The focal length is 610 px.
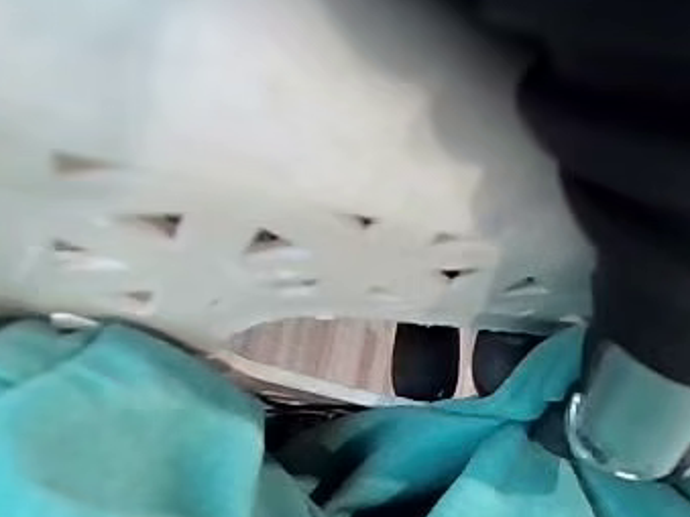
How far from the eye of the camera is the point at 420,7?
64 mm

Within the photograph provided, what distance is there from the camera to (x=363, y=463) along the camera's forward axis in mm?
118

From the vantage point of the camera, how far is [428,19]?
2.53 inches

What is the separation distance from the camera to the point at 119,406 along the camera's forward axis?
0.089m

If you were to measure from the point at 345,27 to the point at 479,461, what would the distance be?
7.9cm

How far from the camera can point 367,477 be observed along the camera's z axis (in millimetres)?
119

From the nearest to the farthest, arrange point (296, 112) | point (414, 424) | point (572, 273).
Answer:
point (296, 112)
point (572, 273)
point (414, 424)

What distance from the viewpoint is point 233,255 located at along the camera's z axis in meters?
0.088

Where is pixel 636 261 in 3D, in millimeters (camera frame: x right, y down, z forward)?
(32, 0, 66)

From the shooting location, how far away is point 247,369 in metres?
0.120

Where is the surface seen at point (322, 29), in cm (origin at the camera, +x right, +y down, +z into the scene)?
(-0.2, -2.3, 6.5)

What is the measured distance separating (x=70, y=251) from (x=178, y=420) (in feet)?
0.091

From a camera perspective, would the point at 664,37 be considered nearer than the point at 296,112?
Yes

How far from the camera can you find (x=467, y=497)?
105 mm

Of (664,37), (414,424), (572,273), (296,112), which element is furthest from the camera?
(414,424)

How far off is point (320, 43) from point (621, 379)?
2.37 inches

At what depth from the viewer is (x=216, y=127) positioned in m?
0.070

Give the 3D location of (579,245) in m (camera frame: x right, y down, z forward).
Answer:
(0.034, -0.002, 0.086)

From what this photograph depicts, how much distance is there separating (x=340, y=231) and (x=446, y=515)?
0.185 feet

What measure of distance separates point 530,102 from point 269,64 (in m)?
0.027

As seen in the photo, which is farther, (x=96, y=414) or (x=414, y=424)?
(x=414, y=424)

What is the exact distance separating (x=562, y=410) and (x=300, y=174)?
0.207 feet

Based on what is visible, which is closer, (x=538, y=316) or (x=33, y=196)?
(x=33, y=196)
